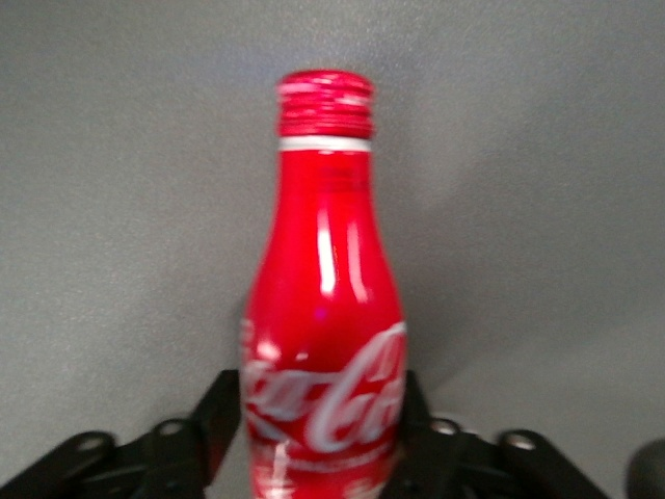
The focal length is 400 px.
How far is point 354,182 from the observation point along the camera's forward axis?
4.85 inches

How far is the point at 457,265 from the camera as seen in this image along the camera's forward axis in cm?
15.1

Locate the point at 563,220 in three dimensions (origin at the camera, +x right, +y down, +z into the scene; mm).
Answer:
(85, -11, 150)

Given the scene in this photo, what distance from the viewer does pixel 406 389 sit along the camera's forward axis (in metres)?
0.130

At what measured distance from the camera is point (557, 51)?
13.9 centimetres

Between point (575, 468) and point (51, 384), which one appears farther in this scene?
point (51, 384)

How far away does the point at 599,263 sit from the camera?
153 mm

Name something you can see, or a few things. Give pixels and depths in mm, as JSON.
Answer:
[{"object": "bottle", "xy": [325, 282], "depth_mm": 117}]

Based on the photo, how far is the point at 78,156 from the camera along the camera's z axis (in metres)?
0.140

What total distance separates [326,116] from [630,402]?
0.547 feet

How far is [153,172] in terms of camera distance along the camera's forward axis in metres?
0.142

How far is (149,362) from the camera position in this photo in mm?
154

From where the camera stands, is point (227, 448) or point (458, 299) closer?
point (227, 448)

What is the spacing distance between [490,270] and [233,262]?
0.097 m

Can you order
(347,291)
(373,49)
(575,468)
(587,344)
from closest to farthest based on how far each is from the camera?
(575,468) → (347,291) → (373,49) → (587,344)

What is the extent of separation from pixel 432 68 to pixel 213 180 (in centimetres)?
8.7

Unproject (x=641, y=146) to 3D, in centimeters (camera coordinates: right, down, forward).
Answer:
(11.2, -3.8, 14.5)

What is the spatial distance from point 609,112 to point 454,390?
0.390 feet
